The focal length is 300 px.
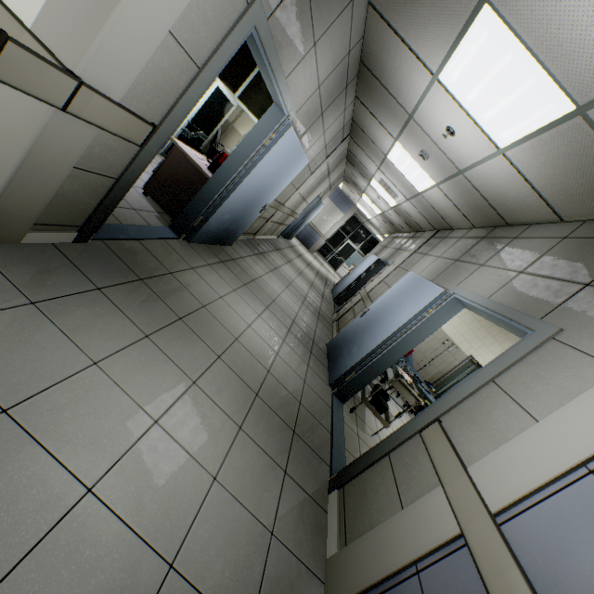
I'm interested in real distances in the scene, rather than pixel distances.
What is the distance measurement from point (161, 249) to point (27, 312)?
1874 mm

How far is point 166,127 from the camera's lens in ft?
7.07

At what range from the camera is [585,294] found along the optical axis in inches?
84.5

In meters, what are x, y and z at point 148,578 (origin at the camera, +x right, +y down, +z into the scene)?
(-0.62, 1.18, 1.24)

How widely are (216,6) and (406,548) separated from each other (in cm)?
328

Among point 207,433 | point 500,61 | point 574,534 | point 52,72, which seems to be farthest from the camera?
point 500,61

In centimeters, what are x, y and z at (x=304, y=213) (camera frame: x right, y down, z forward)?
(31, -323, 1155)

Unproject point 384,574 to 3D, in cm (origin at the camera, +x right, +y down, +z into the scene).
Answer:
(48, 153, 163)

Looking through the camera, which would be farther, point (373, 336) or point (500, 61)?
point (373, 336)

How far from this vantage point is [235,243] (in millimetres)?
5973

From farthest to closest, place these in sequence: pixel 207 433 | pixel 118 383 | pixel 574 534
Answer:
pixel 207 433
pixel 118 383
pixel 574 534

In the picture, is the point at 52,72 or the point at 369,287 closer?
the point at 52,72

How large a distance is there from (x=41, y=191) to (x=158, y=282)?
4.00 feet

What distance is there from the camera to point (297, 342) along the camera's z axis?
4.60 metres

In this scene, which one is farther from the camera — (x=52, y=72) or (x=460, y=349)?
(x=460, y=349)

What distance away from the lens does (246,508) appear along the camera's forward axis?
1839 mm

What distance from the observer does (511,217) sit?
3.83 metres

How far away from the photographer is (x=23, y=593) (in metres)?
0.98

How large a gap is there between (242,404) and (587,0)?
333 cm

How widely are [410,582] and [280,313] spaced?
378cm

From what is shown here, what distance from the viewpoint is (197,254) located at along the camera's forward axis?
4.10 meters

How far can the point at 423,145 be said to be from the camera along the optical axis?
4258 millimetres

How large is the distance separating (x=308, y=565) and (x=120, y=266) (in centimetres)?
265
